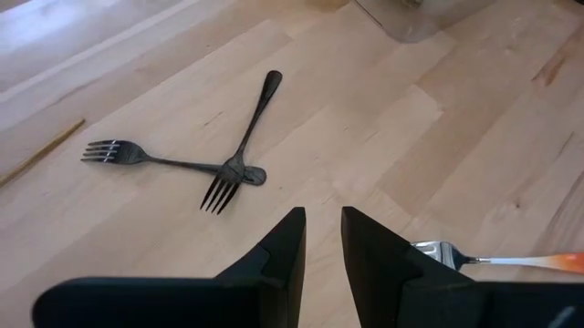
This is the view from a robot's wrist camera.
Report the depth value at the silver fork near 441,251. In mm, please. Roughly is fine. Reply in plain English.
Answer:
It's 236 millimetres away.
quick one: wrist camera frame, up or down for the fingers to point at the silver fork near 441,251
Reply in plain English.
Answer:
Down, in its own frame.
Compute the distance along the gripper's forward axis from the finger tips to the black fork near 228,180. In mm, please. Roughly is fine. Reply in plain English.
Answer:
That'd be 157 millimetres.
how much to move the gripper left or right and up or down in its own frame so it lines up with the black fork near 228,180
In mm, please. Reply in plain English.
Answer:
Move 72 millimetres left and 50 millimetres down.
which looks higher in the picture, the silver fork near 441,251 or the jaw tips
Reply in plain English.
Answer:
The jaw tips are higher in the picture.
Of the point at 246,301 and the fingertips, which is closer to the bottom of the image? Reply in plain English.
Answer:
The point at 246,301 is nearer the bottom of the image than the fingertips.
